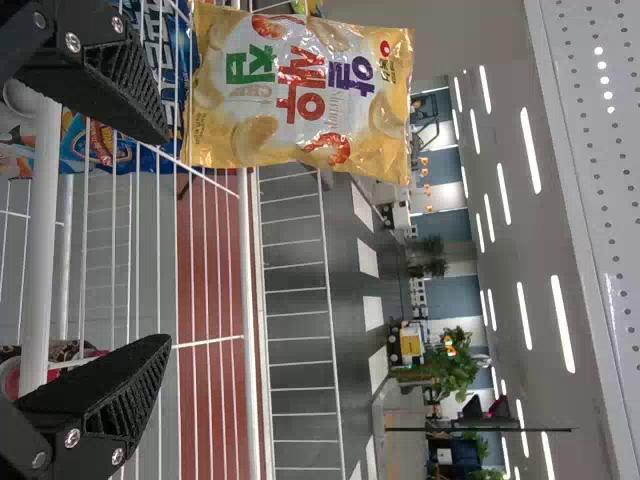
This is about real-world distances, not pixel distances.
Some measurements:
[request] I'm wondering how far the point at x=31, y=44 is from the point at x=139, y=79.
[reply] About 4.1 centimetres.
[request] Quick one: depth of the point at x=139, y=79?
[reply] About 12.5 centimetres.
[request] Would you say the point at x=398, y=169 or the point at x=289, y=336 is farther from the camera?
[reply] The point at x=289, y=336.
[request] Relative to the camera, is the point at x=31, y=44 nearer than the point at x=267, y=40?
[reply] Yes.
